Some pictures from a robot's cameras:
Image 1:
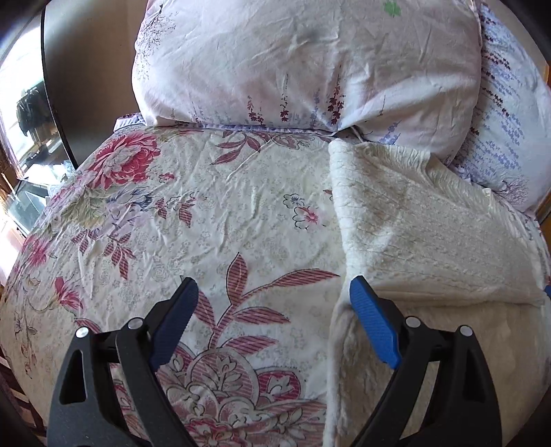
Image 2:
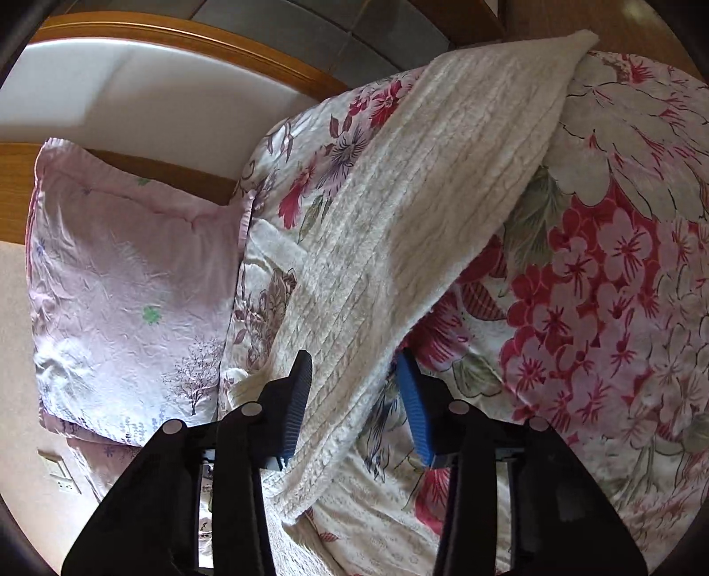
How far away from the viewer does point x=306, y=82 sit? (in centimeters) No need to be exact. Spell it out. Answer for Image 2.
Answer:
Thirty-six centimetres.
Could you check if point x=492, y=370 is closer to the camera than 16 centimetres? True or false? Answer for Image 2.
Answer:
True.
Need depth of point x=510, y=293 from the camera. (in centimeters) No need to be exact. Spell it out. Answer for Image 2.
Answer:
Nine centimetres.
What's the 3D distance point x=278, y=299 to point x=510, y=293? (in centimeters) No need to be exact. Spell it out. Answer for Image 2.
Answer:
Nineteen centimetres.
